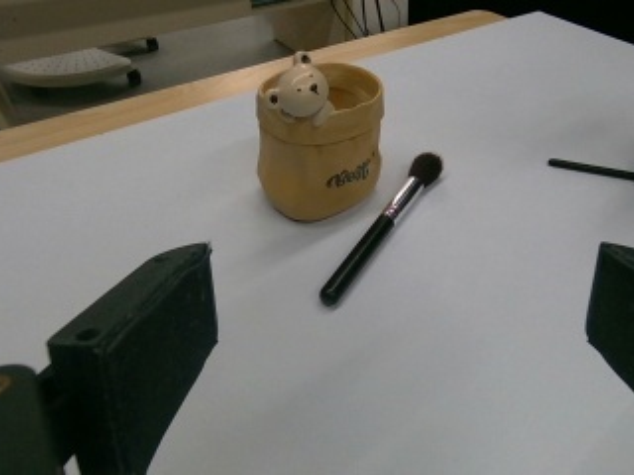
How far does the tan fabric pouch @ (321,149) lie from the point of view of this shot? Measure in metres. approx. 0.251 m
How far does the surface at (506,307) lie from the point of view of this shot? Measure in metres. approx. 0.234 m
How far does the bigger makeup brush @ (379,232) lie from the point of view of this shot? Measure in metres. approx. 0.268 m
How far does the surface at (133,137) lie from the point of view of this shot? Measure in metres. approx. 0.373 m
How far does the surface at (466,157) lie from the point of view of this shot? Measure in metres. approx. 0.340 m
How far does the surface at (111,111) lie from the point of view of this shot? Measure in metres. approx. 0.445 m
